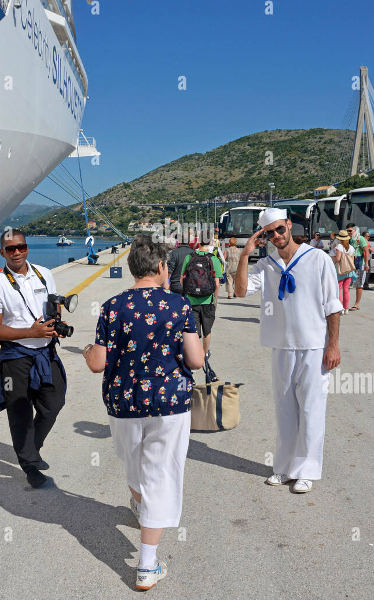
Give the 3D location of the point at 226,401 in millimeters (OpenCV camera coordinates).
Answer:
(298, 770, 4460)

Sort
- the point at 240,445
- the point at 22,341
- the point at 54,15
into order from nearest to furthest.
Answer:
the point at 22,341
the point at 240,445
the point at 54,15

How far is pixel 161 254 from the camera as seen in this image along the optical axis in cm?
268

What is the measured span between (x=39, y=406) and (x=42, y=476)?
433mm

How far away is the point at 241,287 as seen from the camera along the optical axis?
3705mm

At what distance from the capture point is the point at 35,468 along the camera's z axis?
3.67 m

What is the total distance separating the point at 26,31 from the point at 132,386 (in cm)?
1377

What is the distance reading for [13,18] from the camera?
12705mm

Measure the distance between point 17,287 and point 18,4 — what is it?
11715mm

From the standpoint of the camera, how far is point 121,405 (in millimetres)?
2614

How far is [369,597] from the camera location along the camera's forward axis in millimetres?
2537

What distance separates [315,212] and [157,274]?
23566mm

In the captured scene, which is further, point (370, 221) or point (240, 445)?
point (370, 221)

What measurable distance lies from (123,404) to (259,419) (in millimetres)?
2579

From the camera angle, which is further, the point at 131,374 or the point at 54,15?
the point at 54,15

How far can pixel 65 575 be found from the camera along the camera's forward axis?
271cm

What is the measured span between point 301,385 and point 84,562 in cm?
159

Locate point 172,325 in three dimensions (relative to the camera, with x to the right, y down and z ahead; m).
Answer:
(-0.06, 0.11, 2.56)

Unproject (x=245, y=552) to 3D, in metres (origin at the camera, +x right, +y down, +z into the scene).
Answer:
(0.28, 1.23, 2.91)

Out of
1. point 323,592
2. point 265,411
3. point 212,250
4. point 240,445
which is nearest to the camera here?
point 323,592

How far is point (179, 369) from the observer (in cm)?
266

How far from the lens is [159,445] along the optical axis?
8.71 ft

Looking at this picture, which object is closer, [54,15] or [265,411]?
[265,411]
